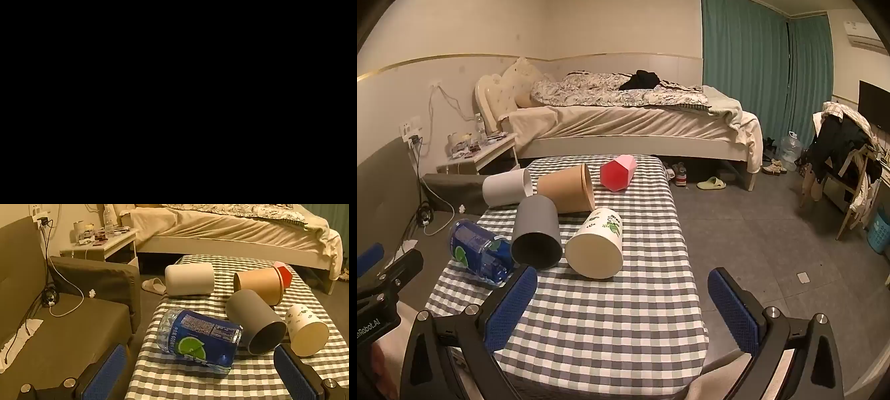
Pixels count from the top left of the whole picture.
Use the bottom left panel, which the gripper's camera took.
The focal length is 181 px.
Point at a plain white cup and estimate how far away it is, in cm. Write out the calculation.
Location: (190, 279)
Endpoints: (165, 280), (214, 278)
Size in the image = √((214 − 165)² + (280 − 278)²) = 49 px
Actual size ≈ 10.2 cm
Distance = focal length × actual size ÷ size in the image = 181 × 10.2 ÷ 49 = 37.7 cm
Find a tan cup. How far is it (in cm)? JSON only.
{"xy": [260, 283], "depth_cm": 33.3}
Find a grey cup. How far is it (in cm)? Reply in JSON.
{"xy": [254, 324], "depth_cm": 24.2}
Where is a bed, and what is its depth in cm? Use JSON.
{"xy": [229, 225], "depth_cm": 126.2}
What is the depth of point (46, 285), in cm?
64.1
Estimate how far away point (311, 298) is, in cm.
41.1
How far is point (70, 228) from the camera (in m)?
0.944
